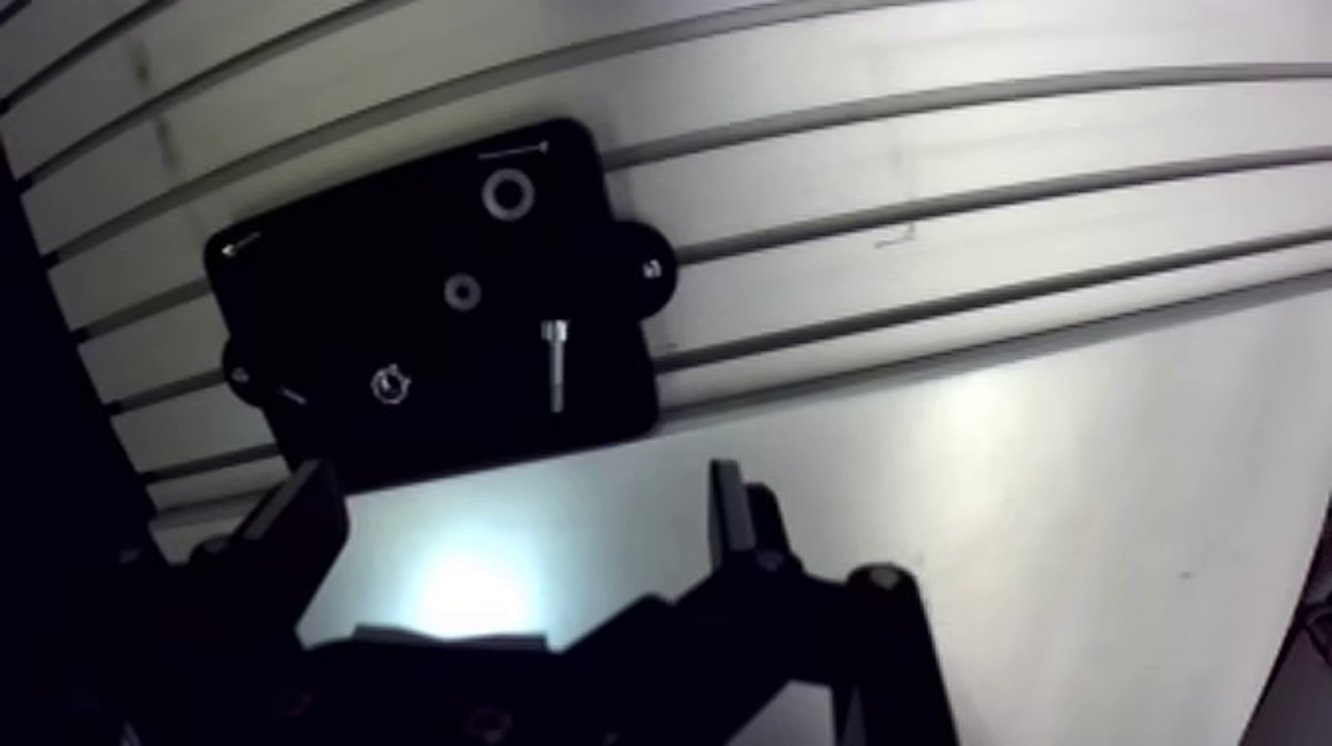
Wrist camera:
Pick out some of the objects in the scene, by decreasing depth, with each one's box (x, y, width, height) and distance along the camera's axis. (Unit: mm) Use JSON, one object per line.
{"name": "black tray", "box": [206, 121, 470, 369], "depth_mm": 344}
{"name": "silver bolt", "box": [541, 319, 28, 96], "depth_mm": 340}

